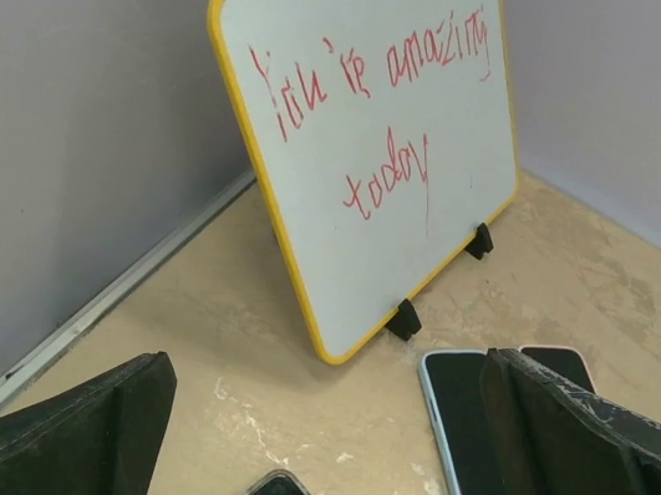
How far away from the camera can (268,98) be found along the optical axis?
341mm

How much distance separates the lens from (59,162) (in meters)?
0.358

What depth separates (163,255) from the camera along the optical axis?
485 millimetres

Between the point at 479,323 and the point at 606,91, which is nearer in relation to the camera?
the point at 479,323

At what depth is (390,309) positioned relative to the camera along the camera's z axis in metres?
0.461

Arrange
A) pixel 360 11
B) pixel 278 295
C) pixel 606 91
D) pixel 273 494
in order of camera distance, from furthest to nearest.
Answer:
pixel 606 91 → pixel 278 295 → pixel 360 11 → pixel 273 494

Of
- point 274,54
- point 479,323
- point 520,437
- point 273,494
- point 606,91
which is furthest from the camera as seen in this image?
point 606,91

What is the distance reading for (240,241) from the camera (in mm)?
510

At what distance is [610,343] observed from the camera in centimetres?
53.7

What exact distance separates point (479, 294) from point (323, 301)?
0.689ft

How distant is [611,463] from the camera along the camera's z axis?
76mm

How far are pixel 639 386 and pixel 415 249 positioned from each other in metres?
0.271

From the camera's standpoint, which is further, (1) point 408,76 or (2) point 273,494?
(1) point 408,76

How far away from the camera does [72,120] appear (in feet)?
1.153

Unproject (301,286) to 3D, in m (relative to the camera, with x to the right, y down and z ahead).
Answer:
(-0.020, 0.028, 0.384)

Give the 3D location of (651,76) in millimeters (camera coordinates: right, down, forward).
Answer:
(359, -191, 584)

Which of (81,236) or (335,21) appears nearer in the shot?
(335,21)

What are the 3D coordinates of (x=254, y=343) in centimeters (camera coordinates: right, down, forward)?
(-6.2, 8.0, 44.3)

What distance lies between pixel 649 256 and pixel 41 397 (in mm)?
664

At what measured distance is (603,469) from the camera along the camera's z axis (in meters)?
0.079

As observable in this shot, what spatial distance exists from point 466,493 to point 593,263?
0.348 m

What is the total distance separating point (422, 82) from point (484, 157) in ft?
0.434

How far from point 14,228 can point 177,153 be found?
15.1 cm
